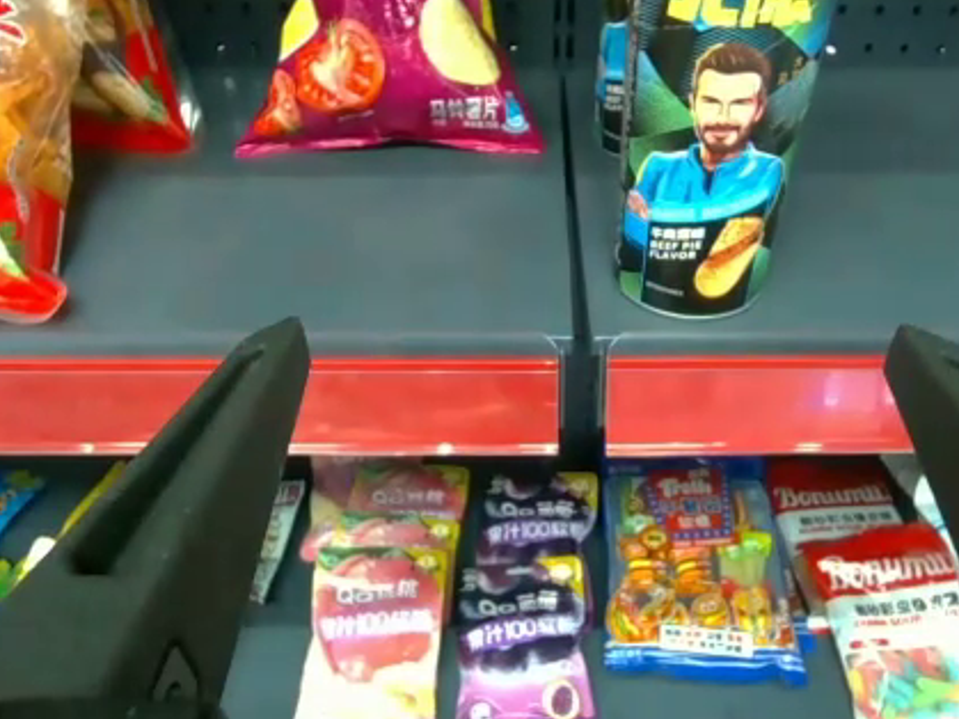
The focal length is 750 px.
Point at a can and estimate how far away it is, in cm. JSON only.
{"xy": [726, 12], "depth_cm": 22.6}
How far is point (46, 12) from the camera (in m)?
0.342
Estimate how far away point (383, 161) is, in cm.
40.4
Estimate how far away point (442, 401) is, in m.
0.287
